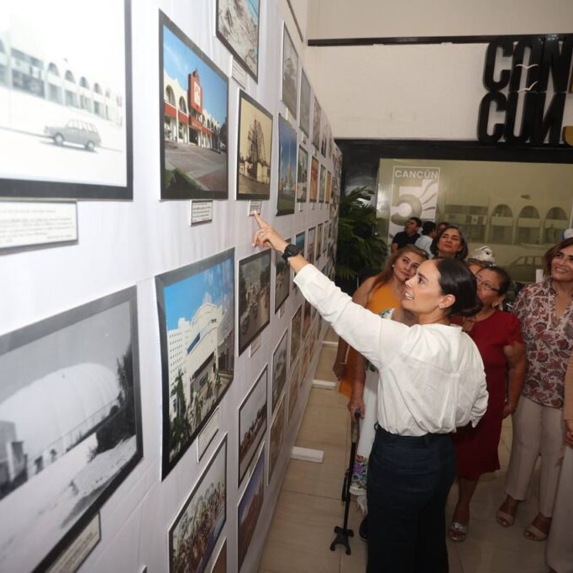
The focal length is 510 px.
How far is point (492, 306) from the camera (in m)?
2.307
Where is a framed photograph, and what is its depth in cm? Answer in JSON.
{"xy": [194, 347], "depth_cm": 119.5}
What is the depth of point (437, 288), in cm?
156.3
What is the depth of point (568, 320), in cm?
224.0
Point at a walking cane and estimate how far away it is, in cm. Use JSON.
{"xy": [347, 491], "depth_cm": 234.2}
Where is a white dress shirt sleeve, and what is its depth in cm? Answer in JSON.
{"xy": [352, 318], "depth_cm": 153.8}
